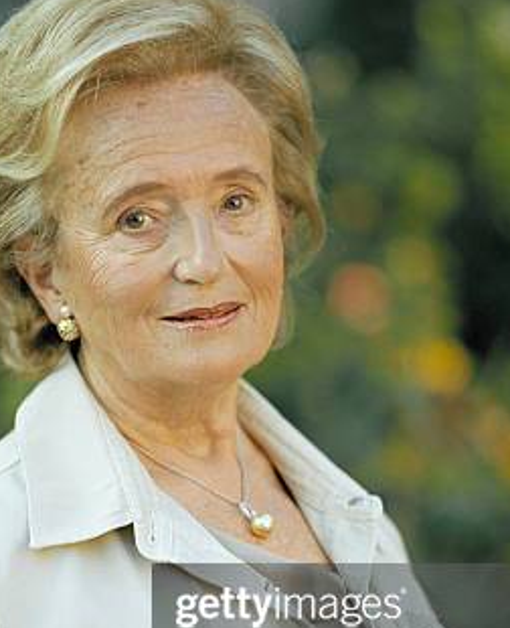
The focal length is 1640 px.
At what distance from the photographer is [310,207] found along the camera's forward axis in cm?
210

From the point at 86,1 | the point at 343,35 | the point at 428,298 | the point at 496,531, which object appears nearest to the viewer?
the point at 86,1

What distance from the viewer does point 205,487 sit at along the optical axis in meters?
1.95

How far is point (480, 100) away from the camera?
5555 millimetres

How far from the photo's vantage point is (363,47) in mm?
7900

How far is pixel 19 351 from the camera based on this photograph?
204 cm

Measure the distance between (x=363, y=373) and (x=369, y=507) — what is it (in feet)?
7.51

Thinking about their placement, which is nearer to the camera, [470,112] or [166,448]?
[166,448]

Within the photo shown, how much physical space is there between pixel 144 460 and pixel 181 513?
105mm

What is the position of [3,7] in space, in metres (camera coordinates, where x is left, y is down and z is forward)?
(1.28, -1.56, 8.40)

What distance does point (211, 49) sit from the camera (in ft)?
6.05

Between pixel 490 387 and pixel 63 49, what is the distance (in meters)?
3.23

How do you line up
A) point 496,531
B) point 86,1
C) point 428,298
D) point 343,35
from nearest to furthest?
point 86,1
point 496,531
point 428,298
point 343,35

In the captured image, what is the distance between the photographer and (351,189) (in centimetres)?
534

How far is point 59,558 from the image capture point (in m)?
1.74

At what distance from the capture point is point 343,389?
4.31 metres

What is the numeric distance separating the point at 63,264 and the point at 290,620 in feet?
1.56

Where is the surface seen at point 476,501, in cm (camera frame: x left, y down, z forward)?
(-55, 46, 408)

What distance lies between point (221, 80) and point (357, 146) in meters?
3.64

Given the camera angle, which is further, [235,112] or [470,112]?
[470,112]

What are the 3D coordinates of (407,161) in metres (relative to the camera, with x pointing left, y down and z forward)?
(-0.49, -0.49, 5.41)

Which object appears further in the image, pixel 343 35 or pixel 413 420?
pixel 343 35

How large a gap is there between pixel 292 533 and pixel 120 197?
0.50 meters
